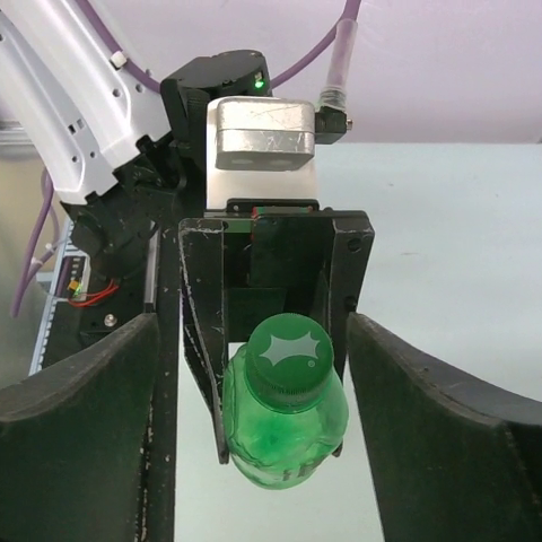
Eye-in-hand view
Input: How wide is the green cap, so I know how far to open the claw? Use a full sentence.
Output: The physical width of the green cap comes out to 0.029 metres.
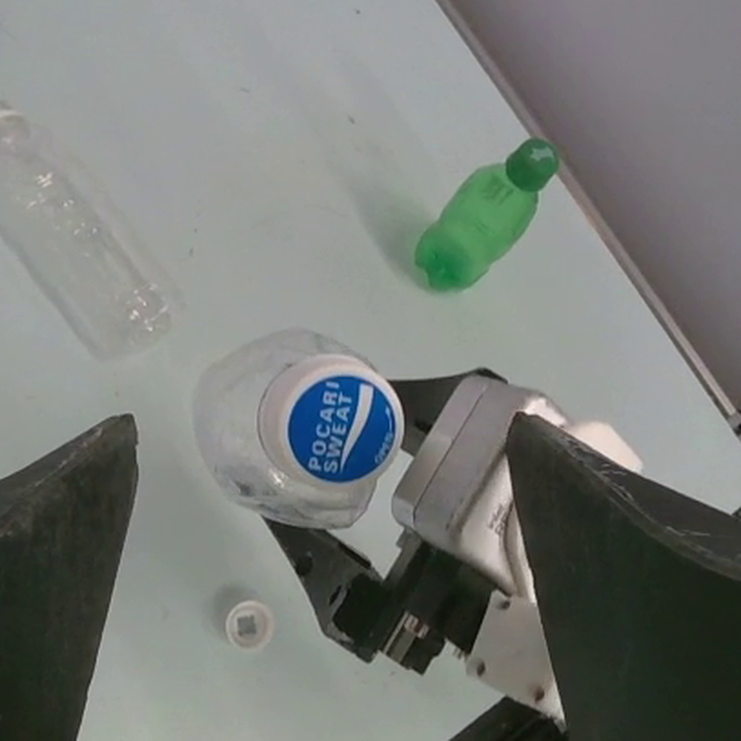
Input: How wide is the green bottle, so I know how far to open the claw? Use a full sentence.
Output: The physical width of the green bottle comes out to 0.059 metres.
